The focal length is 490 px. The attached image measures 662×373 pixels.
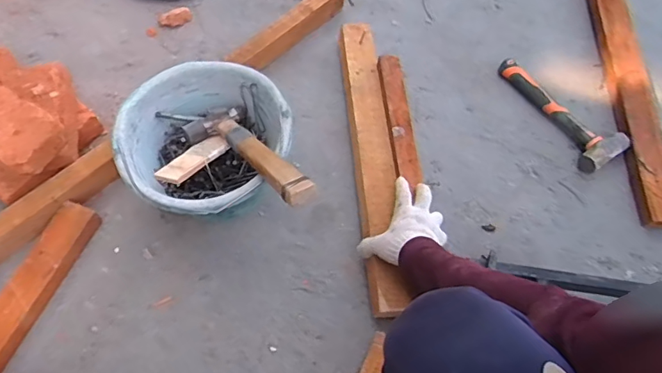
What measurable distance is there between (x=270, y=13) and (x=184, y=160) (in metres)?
0.46

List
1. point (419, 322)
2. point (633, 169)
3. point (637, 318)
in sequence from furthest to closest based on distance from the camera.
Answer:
point (633, 169) → point (637, 318) → point (419, 322)

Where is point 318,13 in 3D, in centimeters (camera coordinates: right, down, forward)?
(-2.6, -36.7, 103.5)

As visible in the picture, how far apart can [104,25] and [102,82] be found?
0.14 meters

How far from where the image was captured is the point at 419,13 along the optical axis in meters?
1.08

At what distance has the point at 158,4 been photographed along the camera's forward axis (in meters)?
1.08

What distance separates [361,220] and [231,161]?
0.24 m

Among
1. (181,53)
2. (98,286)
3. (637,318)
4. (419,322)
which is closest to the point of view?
(419,322)

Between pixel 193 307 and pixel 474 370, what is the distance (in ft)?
1.85

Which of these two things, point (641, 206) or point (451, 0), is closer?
point (641, 206)

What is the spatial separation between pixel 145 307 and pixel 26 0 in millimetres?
763

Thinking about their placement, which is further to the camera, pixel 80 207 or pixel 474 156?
pixel 474 156

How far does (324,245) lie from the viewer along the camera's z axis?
841 millimetres

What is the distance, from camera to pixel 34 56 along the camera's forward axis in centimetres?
100.1

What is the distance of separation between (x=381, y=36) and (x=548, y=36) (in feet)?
1.22

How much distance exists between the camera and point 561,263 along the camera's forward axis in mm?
830

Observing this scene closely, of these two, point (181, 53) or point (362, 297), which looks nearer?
point (362, 297)

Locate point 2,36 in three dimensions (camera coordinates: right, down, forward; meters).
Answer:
(-0.698, -0.320, 1.041)

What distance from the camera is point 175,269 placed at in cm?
81.1

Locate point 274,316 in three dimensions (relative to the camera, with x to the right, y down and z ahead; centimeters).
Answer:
(-9.1, 21.0, 78.7)

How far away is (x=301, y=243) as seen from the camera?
0.84 m

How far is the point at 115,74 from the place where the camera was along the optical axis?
101.3cm

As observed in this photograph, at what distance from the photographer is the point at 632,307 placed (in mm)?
725
